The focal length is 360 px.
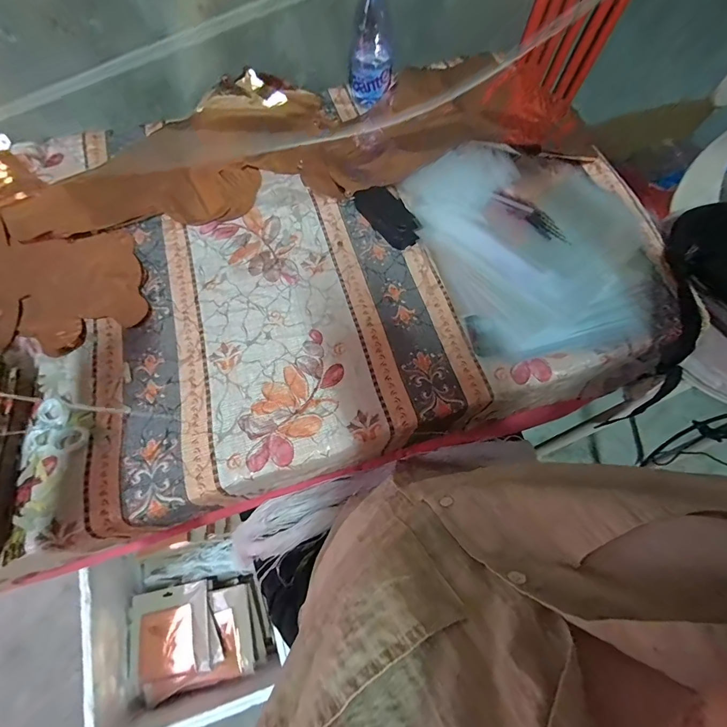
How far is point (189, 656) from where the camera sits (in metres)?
0.739

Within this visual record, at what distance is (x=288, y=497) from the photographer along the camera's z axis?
20.68 inches

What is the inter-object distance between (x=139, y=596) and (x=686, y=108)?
1504 mm

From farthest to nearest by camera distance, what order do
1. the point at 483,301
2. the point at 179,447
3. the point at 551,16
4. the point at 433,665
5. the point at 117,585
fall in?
1. the point at 117,585
2. the point at 551,16
3. the point at 483,301
4. the point at 179,447
5. the point at 433,665

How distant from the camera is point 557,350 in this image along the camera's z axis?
1.424ft

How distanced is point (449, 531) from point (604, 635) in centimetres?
10.2

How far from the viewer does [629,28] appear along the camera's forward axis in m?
1.021

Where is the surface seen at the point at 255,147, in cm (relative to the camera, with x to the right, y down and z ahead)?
(-17.0, -34.0, 57.1)

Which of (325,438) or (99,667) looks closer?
(325,438)

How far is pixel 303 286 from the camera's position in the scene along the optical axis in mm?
482

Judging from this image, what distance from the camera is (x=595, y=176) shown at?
1.746 ft

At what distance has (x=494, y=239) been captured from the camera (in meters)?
0.471

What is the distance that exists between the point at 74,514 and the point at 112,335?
204 mm

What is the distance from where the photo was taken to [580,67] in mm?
714

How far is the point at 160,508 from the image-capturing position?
0.361 m

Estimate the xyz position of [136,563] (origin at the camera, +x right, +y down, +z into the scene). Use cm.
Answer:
(-54.8, 48.4, 87.5)

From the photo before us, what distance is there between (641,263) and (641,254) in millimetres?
20

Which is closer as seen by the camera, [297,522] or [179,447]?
[179,447]

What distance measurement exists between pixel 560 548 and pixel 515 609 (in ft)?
0.167

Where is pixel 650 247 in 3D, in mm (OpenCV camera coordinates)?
(385, -156, 487)

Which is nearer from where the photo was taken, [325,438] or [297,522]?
[325,438]

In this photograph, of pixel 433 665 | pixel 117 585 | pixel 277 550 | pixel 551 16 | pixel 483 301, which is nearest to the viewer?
pixel 433 665

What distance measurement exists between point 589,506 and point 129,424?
1.410 ft
